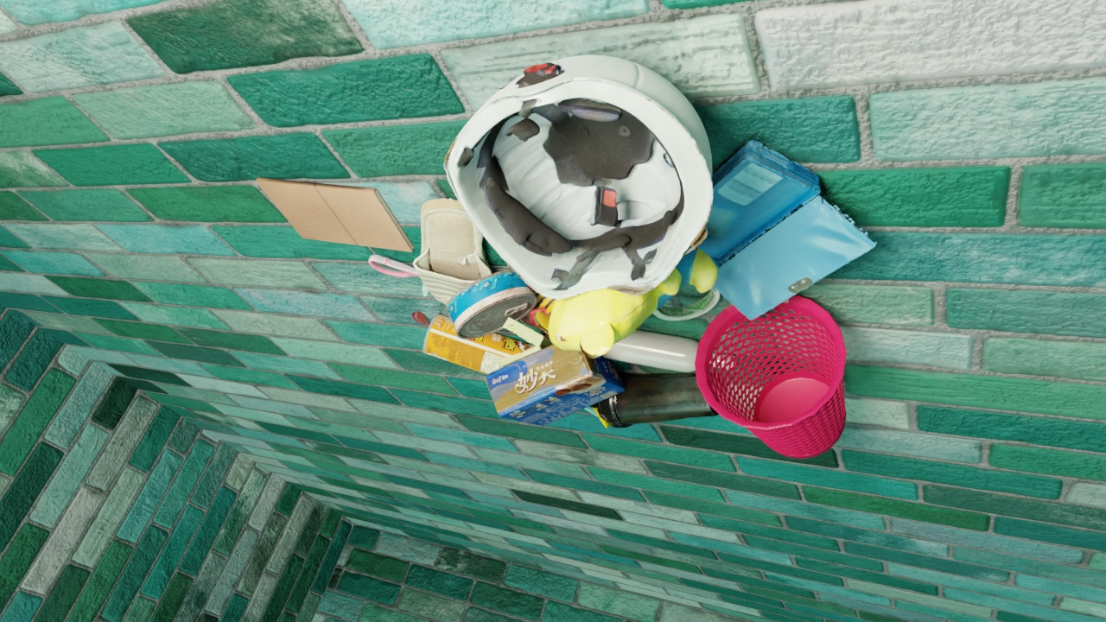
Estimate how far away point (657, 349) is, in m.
1.167
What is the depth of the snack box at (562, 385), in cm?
122.5
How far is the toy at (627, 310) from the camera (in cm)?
89.3
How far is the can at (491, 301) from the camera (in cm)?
116.5
